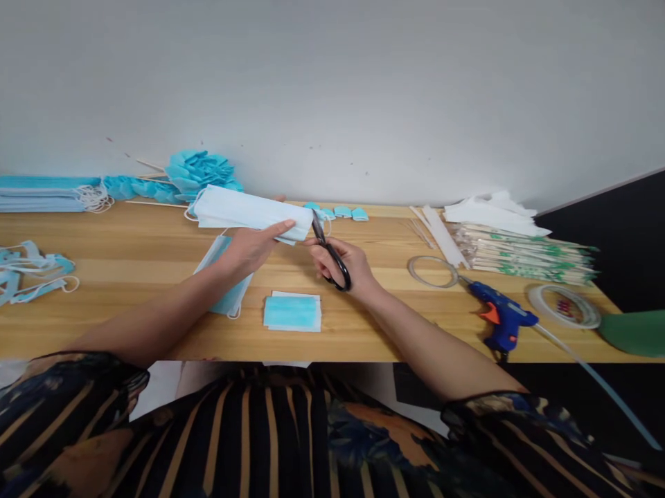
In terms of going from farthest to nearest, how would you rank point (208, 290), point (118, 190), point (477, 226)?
1. point (477, 226)
2. point (118, 190)
3. point (208, 290)

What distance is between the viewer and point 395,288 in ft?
1.28

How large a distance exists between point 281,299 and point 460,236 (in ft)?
1.31

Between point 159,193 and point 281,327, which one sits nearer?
point 281,327

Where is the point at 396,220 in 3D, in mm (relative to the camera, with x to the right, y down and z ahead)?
(131, -83, 512)

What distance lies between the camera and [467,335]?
1.229ft

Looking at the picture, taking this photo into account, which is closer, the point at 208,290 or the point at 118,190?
the point at 208,290

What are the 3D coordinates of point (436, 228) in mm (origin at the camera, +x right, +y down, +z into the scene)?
(210, -56, 517)

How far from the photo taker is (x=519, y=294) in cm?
45.9

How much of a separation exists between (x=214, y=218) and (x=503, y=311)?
1.566 feet

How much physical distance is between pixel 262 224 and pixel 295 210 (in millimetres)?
53

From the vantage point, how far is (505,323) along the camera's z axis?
391 mm

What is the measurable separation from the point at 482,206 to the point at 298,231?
0.46m

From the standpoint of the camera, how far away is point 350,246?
0.31m

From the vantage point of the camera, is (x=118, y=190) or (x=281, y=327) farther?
(x=118, y=190)

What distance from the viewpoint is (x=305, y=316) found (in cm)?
31.3

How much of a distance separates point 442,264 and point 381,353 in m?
0.24

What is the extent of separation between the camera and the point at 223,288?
0.26m

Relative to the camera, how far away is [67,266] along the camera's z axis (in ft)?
0.84

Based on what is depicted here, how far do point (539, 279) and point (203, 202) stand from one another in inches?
23.90

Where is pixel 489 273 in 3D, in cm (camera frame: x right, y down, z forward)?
(27.7, 6.0, 46.9)

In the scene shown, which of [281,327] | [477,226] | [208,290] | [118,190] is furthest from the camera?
[477,226]

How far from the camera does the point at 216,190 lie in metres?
0.27
